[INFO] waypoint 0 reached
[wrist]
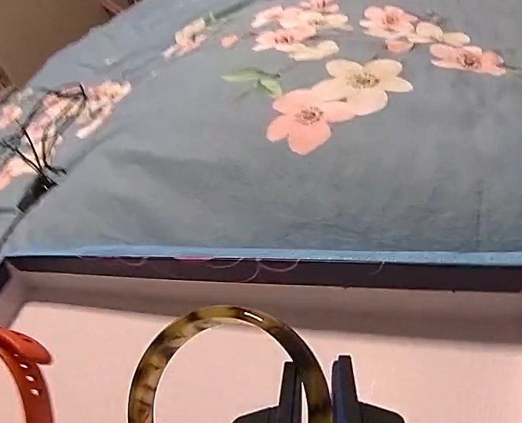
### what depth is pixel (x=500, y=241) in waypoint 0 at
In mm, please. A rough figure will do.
286 millimetres

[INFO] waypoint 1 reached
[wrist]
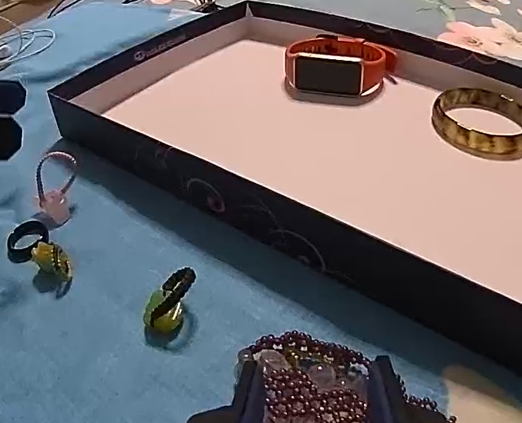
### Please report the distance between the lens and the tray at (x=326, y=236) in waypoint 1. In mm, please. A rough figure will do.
164 millimetres

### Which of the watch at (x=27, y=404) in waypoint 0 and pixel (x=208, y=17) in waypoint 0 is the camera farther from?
pixel (x=208, y=17) in waypoint 0

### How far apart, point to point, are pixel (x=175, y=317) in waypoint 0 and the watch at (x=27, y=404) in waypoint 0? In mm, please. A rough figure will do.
94 millimetres

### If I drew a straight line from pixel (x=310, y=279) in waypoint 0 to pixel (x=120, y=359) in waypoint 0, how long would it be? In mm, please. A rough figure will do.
104 millimetres

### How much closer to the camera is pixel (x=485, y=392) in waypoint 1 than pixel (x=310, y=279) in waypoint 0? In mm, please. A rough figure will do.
48 millimetres

